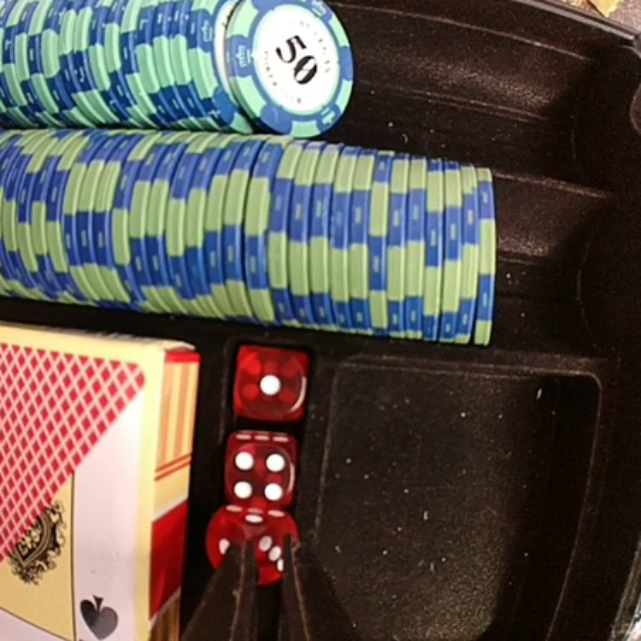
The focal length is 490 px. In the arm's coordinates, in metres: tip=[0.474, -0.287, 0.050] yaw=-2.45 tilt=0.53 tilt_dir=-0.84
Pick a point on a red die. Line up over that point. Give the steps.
Red die: pixel (271, 375)
Going straight down, the gripper lands at: (269, 560)
Error right in the picture ~ 0.001 m
Error up in the picture ~ 0.039 m
Picture right, in the arm's axes = (cos(yaw), sin(yaw)) = (cos(-2.45), sin(-2.45)) = (-0.770, -0.638)
Picture up, in the arm's axes = (-sin(yaw), cos(yaw)) = (0.638, -0.770)
Move = error right * picture right + error up * picture up = 0.001 * (-0.770, -0.638) + 0.039 * (0.638, -0.770) = (0.024, -0.031) m
Goal = tip + move = (0.474, -0.287) + (0.024, -0.031) = (0.498, -0.318) m
Distance to move = sqrt(0.024**2 + (-0.031)**2) = 0.039 m
Lined up already (within 0.02 m)? 0.039 >= 0.02, so no
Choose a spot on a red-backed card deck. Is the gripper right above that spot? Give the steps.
Red-backed card deck: pixel (65, 427)
Going straight down, the gripper lands at: (269, 560)
Error right in the picture ~ -0.041 m
Error up in the picture ~ 0.029 m
Picture right, in the arm's axes = (cos(yaw), sin(yaw)) = (cos(-2.45), sin(-2.45)) = (-0.770, -0.638)
Picture up, in the arm's axes = (-sin(yaw), cos(yaw)) = (0.638, -0.770)
Move = error right * picture right + error up * picture up = -0.041 * (-0.770, -0.638) + 0.029 * (0.638, -0.770) = (0.050, 0.004) m
Goal = tip + move = (0.474, -0.287) + (0.050, 0.004) = (0.524, -0.283) m
Distance to move = sqrt(0.050**2 + 0.004**2) = 0.050 m
Lined up (within 0.02 m)? 0.050 >= 0.02, so no
